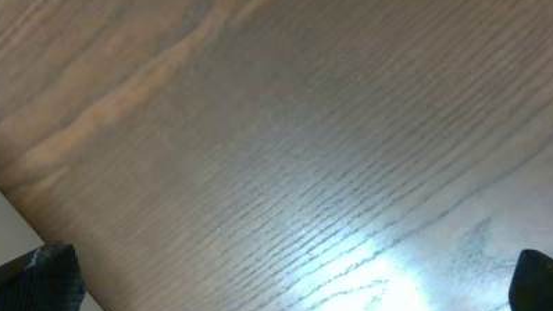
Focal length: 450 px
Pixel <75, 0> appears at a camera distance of 26.1 cm.
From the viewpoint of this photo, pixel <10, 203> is 30.1 cm away.
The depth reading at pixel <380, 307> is 29.1 cm.
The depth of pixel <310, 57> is 25.5 cm.
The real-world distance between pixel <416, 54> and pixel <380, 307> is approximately 15.9 cm.
